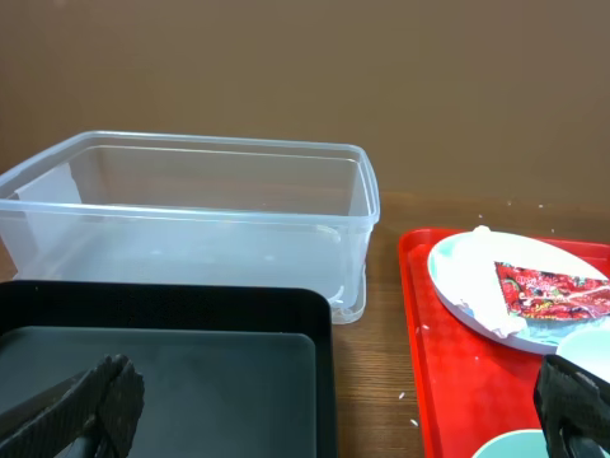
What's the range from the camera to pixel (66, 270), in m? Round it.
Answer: Estimated at 0.38 meters.
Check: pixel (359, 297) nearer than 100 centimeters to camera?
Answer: yes
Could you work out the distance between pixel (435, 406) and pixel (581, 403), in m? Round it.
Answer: 0.24 meters or so.
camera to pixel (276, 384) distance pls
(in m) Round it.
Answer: 0.30 meters or so.
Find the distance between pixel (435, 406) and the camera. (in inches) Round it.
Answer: I'd say 11 inches.
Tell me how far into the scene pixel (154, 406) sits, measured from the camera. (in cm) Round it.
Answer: Roughly 28 centimeters.
